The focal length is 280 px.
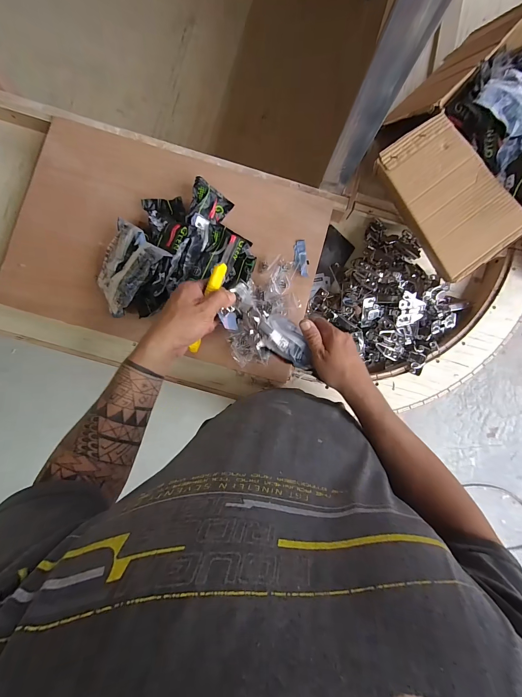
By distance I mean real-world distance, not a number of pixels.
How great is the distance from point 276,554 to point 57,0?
8.266ft

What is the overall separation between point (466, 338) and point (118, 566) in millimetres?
671

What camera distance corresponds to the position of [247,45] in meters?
1.259

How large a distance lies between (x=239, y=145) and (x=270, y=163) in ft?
0.609

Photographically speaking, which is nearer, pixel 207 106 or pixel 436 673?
pixel 436 673

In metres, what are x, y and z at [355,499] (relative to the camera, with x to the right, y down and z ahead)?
(0.085, 0.136, 0.257)

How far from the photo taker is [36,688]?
12.2cm

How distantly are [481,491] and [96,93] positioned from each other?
265.6 centimetres

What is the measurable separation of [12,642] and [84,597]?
0.101 ft

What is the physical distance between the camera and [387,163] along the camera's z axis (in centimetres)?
45.9

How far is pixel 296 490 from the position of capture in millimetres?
250

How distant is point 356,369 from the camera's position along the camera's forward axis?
0.428m

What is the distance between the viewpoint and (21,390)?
1.471 metres

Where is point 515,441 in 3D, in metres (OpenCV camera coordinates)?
(1.316, 0.478, 1.470)

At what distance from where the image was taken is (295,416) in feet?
1.216

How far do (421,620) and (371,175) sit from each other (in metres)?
0.703

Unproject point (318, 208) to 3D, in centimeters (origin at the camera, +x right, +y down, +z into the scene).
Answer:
(11.5, -27.9, 57.1)

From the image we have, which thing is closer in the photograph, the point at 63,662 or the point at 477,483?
the point at 63,662

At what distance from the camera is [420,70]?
0.646 meters

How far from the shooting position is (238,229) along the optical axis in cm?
55.6

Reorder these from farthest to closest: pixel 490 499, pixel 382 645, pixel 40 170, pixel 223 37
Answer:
pixel 490 499, pixel 223 37, pixel 40 170, pixel 382 645

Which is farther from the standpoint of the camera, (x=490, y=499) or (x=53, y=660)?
(x=490, y=499)

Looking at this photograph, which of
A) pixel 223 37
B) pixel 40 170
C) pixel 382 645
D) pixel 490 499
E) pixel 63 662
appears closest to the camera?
pixel 63 662
